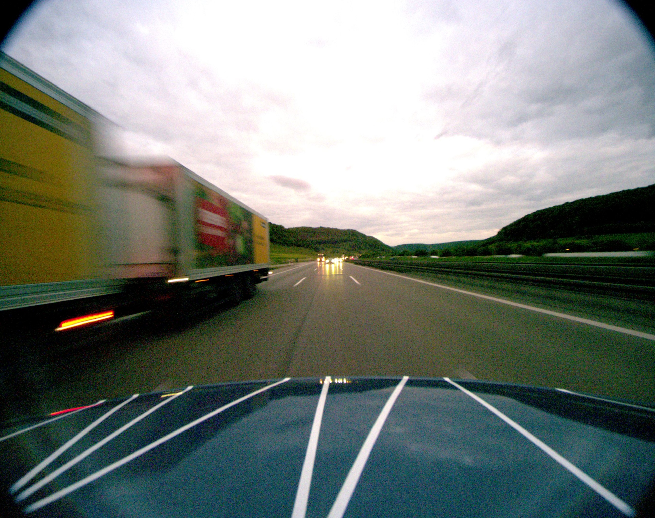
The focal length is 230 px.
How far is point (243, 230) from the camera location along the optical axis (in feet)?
28.3

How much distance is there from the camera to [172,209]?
4.96 meters

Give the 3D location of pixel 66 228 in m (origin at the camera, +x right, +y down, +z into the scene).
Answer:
(-3.23, -0.40, 2.83)

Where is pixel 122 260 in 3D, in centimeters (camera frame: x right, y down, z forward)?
(-320, -1, 357)

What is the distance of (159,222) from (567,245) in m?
104

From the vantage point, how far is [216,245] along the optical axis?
652 cm

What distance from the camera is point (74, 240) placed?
2921mm

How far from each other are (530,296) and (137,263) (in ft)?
38.5

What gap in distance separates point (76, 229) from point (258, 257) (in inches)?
291

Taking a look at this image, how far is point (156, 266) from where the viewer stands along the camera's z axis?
5.02 metres

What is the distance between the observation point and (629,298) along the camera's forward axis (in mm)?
5247

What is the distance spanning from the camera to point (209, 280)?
20.0 feet

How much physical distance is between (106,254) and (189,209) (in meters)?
2.28

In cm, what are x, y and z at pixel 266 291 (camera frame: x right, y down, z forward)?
(-336, 160, 1240)

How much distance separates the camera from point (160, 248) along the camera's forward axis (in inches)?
198

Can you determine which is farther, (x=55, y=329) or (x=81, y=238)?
(x=55, y=329)

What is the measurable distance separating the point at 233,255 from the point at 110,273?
442cm

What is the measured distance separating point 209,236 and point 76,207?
3.23 m

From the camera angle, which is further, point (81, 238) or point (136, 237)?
point (136, 237)

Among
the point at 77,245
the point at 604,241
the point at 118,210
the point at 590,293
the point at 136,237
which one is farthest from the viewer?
the point at 604,241

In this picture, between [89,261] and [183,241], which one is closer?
[89,261]

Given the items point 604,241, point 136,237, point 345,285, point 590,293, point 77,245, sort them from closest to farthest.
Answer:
1. point 77,245
2. point 136,237
3. point 590,293
4. point 345,285
5. point 604,241

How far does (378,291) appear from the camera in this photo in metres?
10.8
